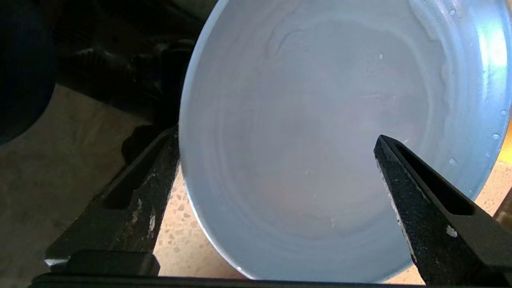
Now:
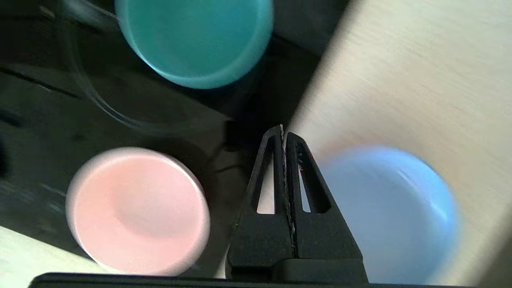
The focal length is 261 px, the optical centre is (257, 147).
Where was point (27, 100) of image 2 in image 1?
out of view
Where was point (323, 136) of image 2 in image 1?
[193, 257]
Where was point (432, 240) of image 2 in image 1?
out of view
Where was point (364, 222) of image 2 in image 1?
out of view
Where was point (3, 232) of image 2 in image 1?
out of view
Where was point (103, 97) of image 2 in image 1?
out of view
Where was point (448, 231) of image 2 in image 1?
out of view
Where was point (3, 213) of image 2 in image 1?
out of view
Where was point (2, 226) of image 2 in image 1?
out of view
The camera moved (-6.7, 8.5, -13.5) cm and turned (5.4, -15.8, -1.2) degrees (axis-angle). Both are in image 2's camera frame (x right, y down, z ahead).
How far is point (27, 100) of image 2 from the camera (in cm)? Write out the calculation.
In image 1: out of view, so can't triangulate
Estimated depth: about 25.2 cm
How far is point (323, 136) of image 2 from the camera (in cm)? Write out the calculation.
In image 1: (193, 257)
Lens distortion: small
Corrected for the turn = (193, 257) rotated by (-5.4, 15.8, 1.2) degrees = (263, 283)
Shift in y = 283 - 136 = 147 px
Pixels from centre = 283 - 147 = 136 px
Depth = (focal length * move down - pixels from centre * move ahead) / shift = (261 * 8.5 - 136 * (-13.5)) / 147 = (2218.5 - (-1836)) / 147 = 4054.5 / 147 = 27.6 cm
